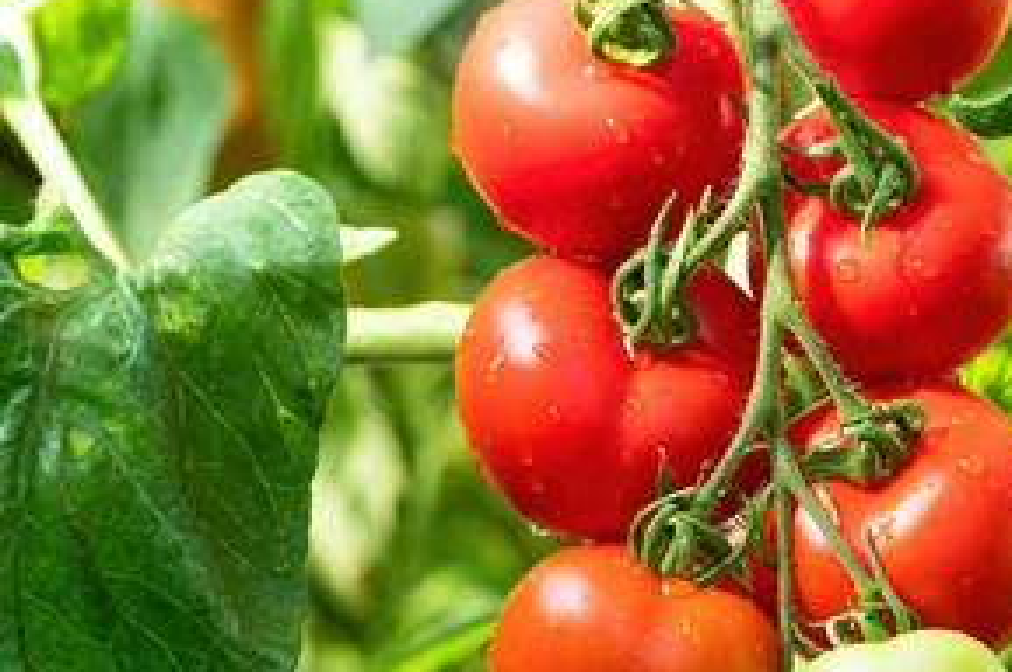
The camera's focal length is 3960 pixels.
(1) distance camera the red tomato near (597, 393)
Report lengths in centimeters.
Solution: Roughly 69.9 centimeters from the viewpoint.
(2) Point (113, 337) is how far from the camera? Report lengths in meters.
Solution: That's 0.715 meters.
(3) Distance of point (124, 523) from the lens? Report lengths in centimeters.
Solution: I'd say 70.9 centimeters.
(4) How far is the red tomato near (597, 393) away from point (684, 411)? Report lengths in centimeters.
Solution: Around 1.6 centimeters.
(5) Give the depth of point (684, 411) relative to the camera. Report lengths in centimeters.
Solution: It's roughly 69.9 centimeters from the lens.
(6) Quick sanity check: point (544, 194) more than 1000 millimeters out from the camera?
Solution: no
